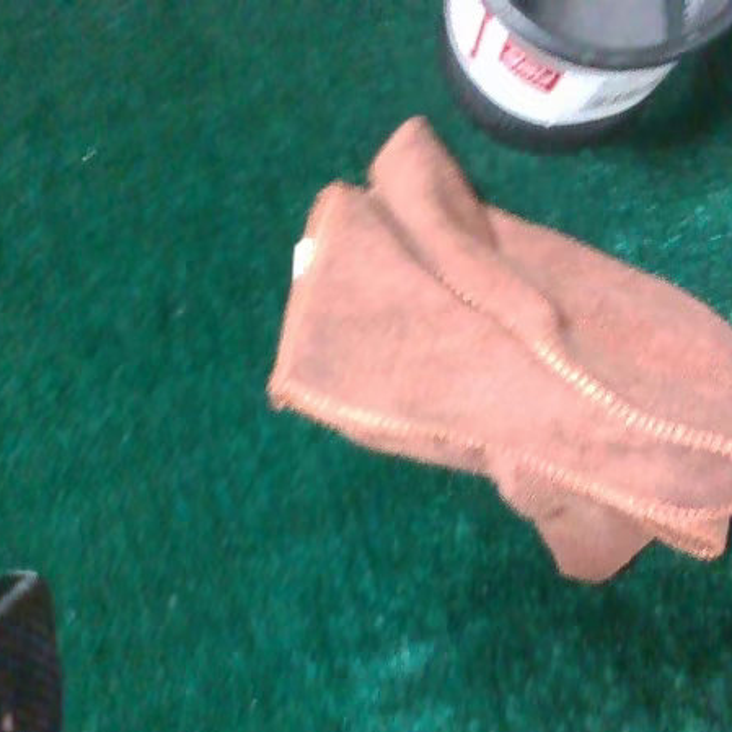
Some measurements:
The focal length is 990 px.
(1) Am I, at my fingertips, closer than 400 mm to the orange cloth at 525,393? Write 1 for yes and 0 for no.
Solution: 1
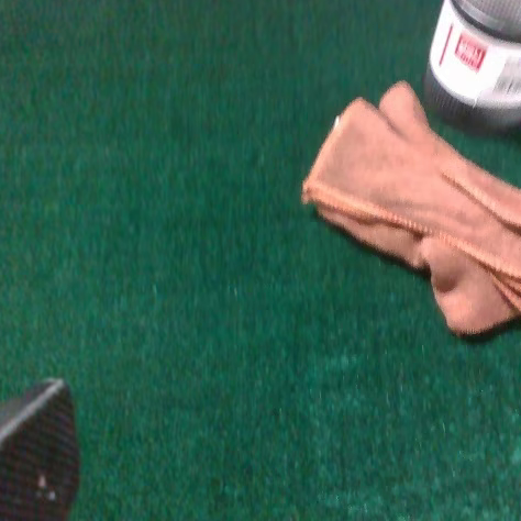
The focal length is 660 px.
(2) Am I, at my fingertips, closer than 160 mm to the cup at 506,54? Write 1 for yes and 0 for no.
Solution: 0
